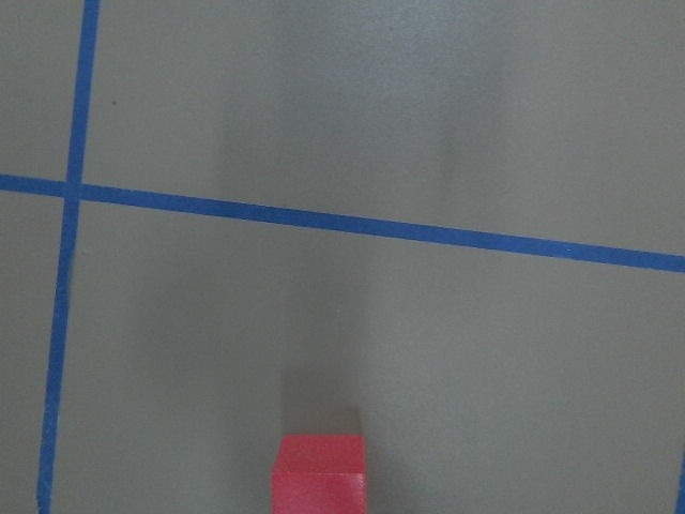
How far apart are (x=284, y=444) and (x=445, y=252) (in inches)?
6.16

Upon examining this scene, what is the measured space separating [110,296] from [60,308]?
1.34 inches

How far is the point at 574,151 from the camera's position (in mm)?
311

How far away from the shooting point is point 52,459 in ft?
1.057

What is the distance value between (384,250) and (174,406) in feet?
0.557

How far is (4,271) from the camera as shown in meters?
0.319

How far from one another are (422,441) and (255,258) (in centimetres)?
16.0

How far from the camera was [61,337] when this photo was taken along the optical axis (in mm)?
320

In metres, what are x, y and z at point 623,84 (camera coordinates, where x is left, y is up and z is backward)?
(-0.177, 0.108, -0.309)

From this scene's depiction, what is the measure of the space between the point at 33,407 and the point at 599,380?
0.367m

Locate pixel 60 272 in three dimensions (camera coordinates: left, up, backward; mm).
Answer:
(182, -11, -318)

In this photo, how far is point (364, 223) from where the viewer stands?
315 millimetres

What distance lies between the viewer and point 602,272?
314mm

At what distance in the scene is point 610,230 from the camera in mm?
313

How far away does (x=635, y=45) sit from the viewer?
0.308 metres

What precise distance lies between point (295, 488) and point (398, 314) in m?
0.119

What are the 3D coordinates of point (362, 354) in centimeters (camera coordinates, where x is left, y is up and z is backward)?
(-1.3, -6.4, -31.9)

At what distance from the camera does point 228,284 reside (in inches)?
12.52
